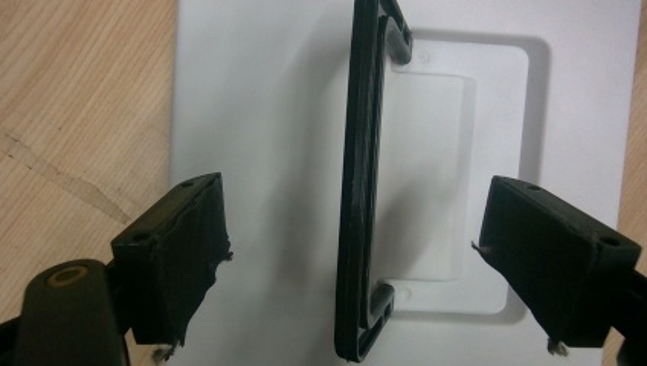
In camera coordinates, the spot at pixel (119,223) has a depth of 6in.
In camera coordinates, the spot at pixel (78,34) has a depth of 6in.
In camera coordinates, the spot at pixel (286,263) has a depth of 5in.
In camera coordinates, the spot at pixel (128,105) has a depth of 6in.
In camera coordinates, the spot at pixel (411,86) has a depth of 5in.
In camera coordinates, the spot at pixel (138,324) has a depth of 3in.
